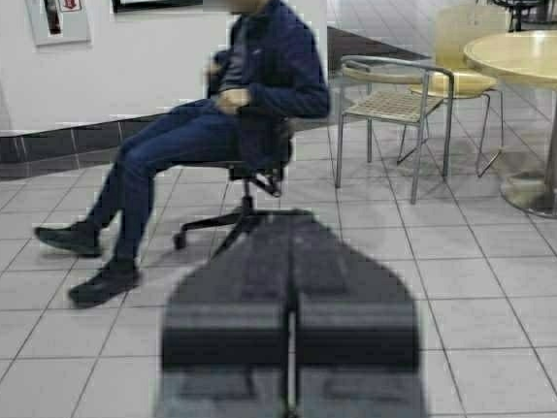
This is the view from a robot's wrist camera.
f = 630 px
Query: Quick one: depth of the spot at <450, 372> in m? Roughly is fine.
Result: About 1.8 metres.
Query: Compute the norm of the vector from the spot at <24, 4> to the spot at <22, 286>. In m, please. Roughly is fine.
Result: About 1.6 metres.
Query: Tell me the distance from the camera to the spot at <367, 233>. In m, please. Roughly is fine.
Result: About 2.6 metres.
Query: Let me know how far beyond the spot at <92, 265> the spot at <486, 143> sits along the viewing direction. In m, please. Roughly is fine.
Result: About 0.9 metres.
